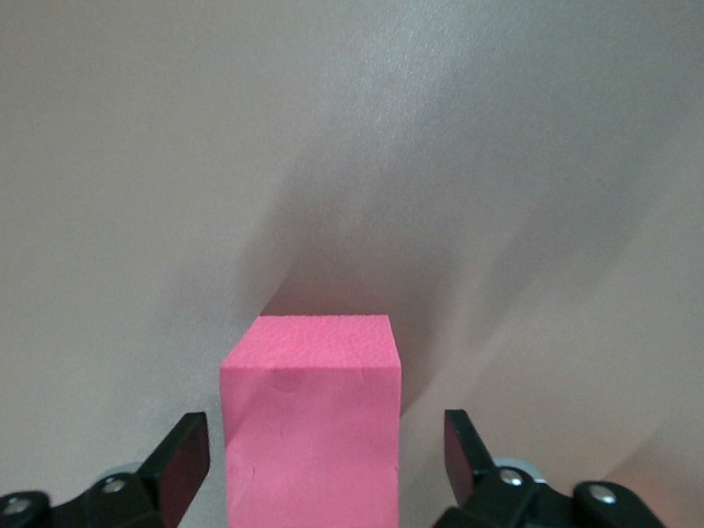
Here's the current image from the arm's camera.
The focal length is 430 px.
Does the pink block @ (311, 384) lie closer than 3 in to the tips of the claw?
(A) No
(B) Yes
B
